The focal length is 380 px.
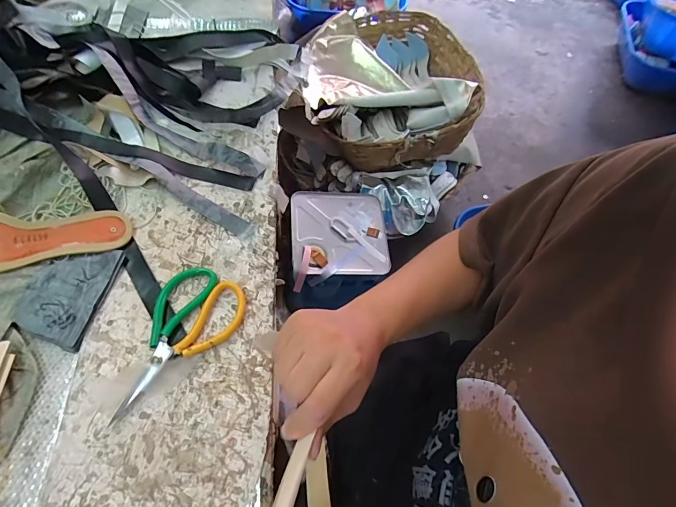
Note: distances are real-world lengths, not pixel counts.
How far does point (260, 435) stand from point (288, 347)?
168 millimetres

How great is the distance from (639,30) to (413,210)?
4.991 ft

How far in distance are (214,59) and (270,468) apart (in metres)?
0.65

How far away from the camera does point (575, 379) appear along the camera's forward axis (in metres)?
0.24

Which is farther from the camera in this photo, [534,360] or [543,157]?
[543,157]

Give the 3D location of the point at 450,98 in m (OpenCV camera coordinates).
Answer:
(0.336, -0.467, 1.170)

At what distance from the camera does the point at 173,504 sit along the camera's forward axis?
370 millimetres

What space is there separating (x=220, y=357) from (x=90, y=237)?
0.785 ft

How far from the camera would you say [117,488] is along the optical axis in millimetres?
371

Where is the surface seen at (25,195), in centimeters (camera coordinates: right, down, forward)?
(-42.8, -8.0, 50.8)

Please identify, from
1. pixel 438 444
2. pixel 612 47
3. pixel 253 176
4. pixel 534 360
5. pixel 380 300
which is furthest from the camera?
pixel 612 47

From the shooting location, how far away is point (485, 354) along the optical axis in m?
0.32

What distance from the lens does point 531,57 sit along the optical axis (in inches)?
73.55

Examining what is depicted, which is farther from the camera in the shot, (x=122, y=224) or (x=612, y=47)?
(x=612, y=47)

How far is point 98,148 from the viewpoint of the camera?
544 mm

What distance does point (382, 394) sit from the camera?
0.49 m

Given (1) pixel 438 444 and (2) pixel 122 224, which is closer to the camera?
(1) pixel 438 444

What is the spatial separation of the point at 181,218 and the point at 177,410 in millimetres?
252

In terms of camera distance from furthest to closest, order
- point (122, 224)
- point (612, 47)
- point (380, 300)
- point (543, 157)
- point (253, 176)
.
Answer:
1. point (612, 47)
2. point (543, 157)
3. point (253, 176)
4. point (122, 224)
5. point (380, 300)

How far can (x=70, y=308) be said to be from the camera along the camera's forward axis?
1.446ft

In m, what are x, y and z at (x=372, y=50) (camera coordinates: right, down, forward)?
(0.124, -0.746, 1.413)

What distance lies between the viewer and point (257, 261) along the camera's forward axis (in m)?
0.50

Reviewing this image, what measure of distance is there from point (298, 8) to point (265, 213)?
1.83 meters
